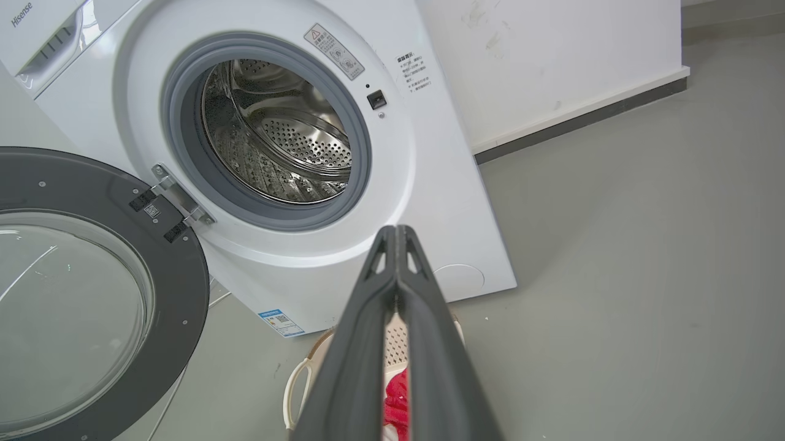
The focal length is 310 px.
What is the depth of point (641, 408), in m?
0.419
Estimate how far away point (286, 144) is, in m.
0.898
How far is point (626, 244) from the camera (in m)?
0.620
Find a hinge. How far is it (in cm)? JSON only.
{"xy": [167, 185], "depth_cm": 54.3}
